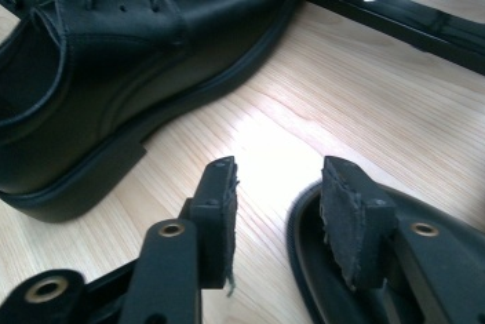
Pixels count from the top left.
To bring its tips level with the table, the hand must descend 7.8 centimeters.
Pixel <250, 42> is 2.5 centimeters above the table.
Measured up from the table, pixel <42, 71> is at 6.8 centimeters.
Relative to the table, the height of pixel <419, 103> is 0.0 centimeters.
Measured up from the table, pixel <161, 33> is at 7.0 centimeters.
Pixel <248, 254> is 0.0 centimeters above the table.
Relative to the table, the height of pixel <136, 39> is 7.6 centimeters.
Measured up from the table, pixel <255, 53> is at 1.6 centimeters.
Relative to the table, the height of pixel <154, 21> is 7.6 centimeters.
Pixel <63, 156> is 4.9 centimeters above the table.
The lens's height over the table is 18.1 centimeters.
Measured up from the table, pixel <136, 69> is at 6.4 centimeters.
